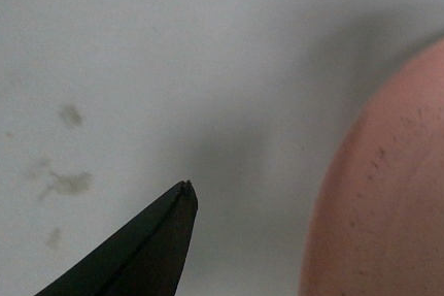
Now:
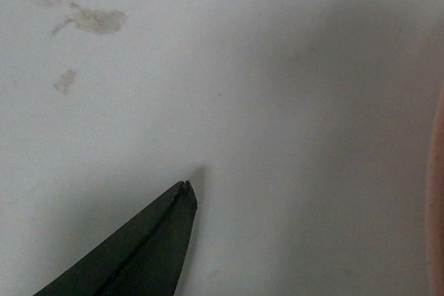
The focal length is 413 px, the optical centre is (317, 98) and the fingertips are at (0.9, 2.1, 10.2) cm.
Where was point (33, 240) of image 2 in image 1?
out of view
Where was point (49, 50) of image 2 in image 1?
[39, 215]
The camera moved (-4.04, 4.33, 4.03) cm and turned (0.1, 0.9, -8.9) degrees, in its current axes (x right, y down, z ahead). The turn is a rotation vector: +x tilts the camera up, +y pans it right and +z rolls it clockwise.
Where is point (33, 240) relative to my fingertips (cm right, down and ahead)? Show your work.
In image 1: out of view, so can't triangulate
Estimated depth ≈ 10.1 cm
Right of the camera = (x − centre x) × depth / focal length = (33 − 317) × 10.1 / 413 = -6.9 cm
Down from the camera = (y − centre y) × depth / focal length = (240 − 98) × 10.1 / 413 = 3.5 cm
Offset = (right, down, depth) − fingertips = (-6.9, 3.5, 10.1) − (0.9, 2.1, 10.2) = (-7.8, 1.4, -0.1) cm
Is that point where the fingertips would close? no
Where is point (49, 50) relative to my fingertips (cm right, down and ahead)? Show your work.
In image 1: (39, 215)
Lens distortion: small
Corrected for the turn = (39, 215) rotated by (-0.1, -0.9, 8.9) degrees = (14, 172)
Disparity in y = 172 − 50 = 122 px
Pixels from centre = 172 − 98 = 74 px
Depth = (focal length × move down − pixels from centre × move ahead) / disparity = (413 × 4.33 − 74 × 4.03) / 122 = (1788.29 − 298.22) / 122 = 1490.07 / 122 = 12.2 cm
Right of the camera = (x − centre x) × depth / focal length = (49 − 317) × 12.2 / 413 = -7.9 cm
Down from the camera = (y − centre y) × depth / focal length = (50 − 98) × 12.2 / 413 = -1.4 cm
Offset = (right, down, depth) − fingertips = (-7.9, -1.4, 12.2) − (0.9, 2.1, 10.2) = (-8.8, -3.5, 2.0) cm
Is that point where the fingertips would close? no
